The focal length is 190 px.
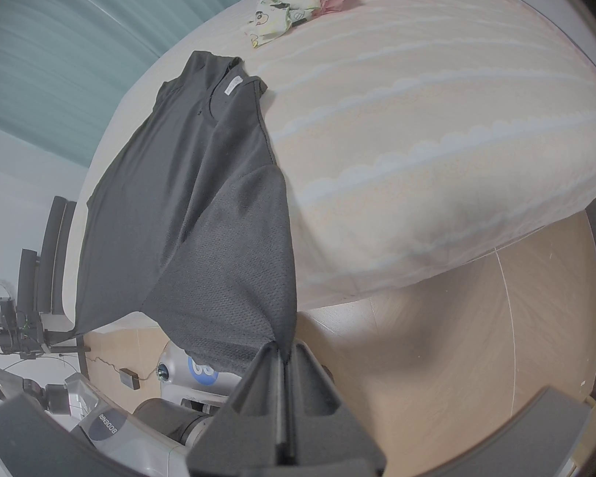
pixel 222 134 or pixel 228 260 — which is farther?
pixel 222 134

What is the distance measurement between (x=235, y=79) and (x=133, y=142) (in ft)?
0.995

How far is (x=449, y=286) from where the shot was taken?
44.9 cm

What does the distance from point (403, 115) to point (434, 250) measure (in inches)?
4.59

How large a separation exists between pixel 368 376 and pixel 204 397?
416mm

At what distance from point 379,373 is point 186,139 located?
667 mm

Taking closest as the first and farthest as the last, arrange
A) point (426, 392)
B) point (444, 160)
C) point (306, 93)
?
point (444, 160), point (306, 93), point (426, 392)

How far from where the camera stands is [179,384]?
326 mm

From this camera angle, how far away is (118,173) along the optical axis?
31.2 cm

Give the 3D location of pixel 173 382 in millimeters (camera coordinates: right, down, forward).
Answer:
(-295, 351, 332)

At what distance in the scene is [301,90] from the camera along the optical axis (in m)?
0.180

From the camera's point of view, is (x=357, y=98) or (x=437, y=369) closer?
(x=357, y=98)

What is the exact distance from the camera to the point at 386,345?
45.0 cm

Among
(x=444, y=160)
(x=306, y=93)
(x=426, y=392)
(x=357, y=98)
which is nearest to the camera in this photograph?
(x=444, y=160)

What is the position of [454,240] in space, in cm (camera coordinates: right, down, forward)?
(12.7, 0.1, 13.2)

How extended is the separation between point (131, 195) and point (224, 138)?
0.235 metres

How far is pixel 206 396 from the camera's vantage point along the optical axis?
302 mm

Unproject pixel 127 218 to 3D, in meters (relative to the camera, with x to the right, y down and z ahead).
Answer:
(-0.282, -0.035, 0.242)

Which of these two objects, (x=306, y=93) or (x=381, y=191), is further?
(x=306, y=93)

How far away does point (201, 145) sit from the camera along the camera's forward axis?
0.210 meters

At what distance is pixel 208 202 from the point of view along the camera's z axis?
17.0cm

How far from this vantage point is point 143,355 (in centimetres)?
73.7

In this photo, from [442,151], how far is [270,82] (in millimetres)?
211
